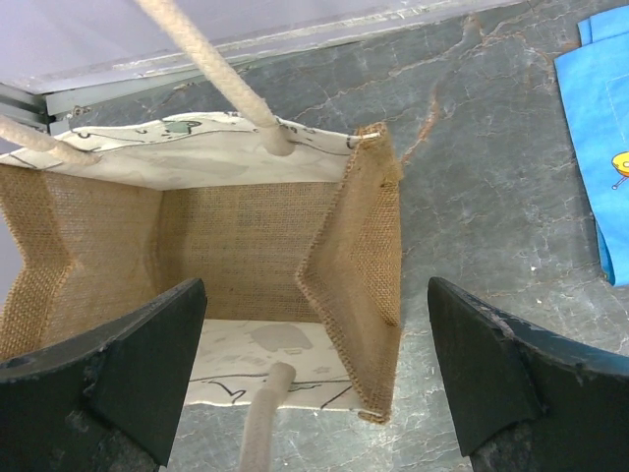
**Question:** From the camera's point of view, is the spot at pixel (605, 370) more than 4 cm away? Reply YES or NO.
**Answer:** YES

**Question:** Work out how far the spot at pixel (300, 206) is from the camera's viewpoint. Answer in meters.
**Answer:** 0.314 m

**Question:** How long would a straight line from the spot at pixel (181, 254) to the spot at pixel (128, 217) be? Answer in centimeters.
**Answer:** 6.1 cm

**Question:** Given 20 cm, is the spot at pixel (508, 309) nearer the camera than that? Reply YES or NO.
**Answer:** NO

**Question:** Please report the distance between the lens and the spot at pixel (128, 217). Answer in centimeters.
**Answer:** 29.2 cm

